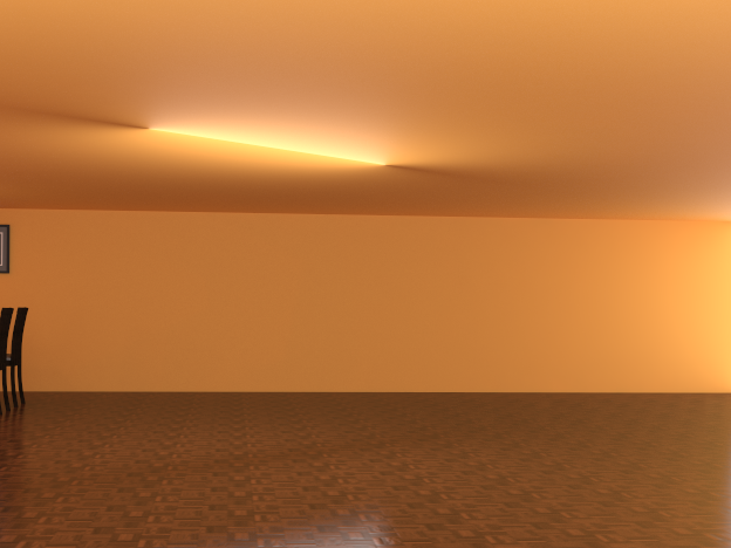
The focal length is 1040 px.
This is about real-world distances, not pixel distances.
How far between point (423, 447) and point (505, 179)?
80.1 inches

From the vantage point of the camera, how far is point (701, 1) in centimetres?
297

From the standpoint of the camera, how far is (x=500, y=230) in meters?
10.3

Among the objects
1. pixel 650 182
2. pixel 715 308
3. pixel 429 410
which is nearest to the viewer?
pixel 650 182

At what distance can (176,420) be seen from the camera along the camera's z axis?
7.40 m

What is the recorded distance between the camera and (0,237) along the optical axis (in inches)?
379

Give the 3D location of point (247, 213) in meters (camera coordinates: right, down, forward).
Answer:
(-1.13, -0.58, 9.94)

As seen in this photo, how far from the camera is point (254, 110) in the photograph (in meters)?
4.64

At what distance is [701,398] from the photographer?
9789 millimetres

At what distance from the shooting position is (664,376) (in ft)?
34.2

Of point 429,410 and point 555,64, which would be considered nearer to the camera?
point 555,64

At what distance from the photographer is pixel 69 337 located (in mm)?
9691

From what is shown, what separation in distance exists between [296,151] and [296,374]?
14.4 feet

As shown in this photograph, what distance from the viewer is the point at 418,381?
1010 cm

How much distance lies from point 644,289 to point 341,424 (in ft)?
14.3

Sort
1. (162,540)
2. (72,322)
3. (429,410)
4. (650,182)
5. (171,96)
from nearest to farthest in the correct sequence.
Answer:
(162,540) < (171,96) < (650,182) < (429,410) < (72,322)

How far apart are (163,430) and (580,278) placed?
5.02 meters

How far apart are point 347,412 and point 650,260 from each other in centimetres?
396

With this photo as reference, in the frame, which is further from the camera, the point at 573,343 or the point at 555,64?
the point at 573,343

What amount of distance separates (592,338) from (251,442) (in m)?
4.98

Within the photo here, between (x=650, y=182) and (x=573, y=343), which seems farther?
(x=573, y=343)

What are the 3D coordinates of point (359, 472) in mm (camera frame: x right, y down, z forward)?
(-33, 1009, 5248)

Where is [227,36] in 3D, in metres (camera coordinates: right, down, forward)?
(-0.44, -0.76, 3.36)
